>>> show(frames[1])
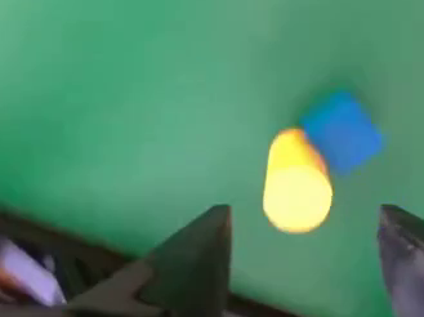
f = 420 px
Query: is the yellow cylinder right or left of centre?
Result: Right
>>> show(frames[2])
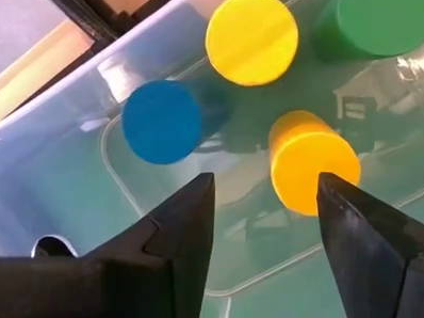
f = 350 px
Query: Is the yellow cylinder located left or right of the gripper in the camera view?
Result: Right
